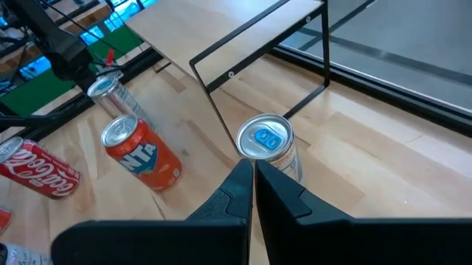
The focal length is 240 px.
* **gap fingertips the orange Fanta can at pixel (135, 146):** 24.2 cm
* **lens-to-white canned beverage at pixel (266, 137) distance:** 21.3 cm
* **the white canned beverage at pixel (266, 137) sideways distance from gripper:** right: 1.7 cm
